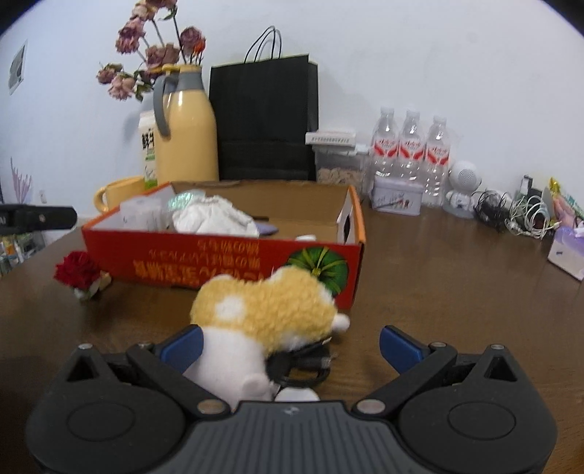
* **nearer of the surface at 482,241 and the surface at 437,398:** surface at 437,398
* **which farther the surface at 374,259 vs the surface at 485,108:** surface at 485,108
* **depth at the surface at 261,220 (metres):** 0.46
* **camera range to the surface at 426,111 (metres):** 0.52
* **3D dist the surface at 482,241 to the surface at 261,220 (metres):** 0.41
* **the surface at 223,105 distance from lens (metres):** 0.54
